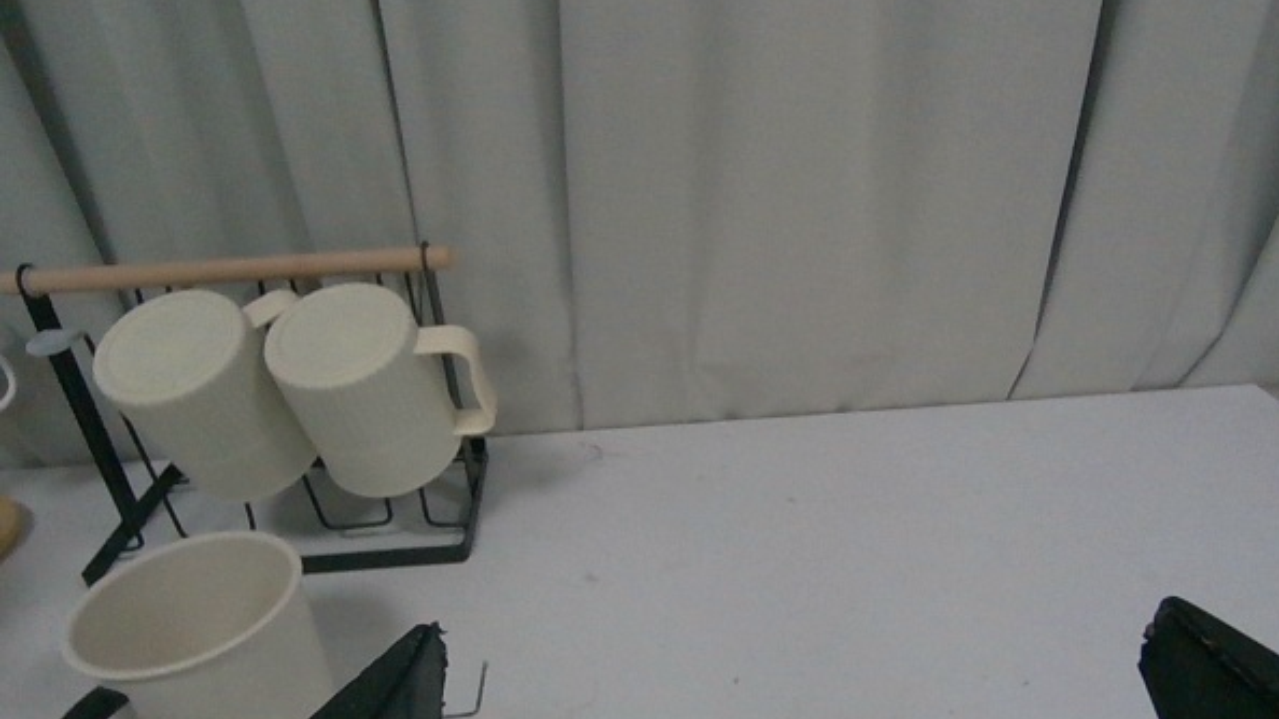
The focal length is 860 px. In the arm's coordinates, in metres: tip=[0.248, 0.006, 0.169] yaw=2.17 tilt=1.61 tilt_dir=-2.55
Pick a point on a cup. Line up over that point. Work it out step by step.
Cup: at (199, 672)
Spot straight below the gripper: below the image
Gap right in the image ≈ -0.205 m
Gap up in the image ≈ 0.174 m
Image right, in the arm's axes = (cos(yaw), sin(yaw)) = (cos(2.17), sin(2.17)) = (-0.564, 0.826)
Image up, in the arm's axes = (-sin(yaw), cos(yaw)) = (-0.826, -0.564)
Move = gap right * image right + gap up * image up = -0.205 * (-0.564, 0.826) + 0.174 * (-0.826, -0.564) = (-0.028, -0.267) m
Goal = tip + move = (0.248, 0.006) + (-0.028, -0.267) = (0.220, -0.261) m
Distance to move = sqrt((-0.028)^2 + (-0.267)^2) = 0.268 m
Lined up before the move (within 0.02 m)? 0.268 >= 0.02, so no
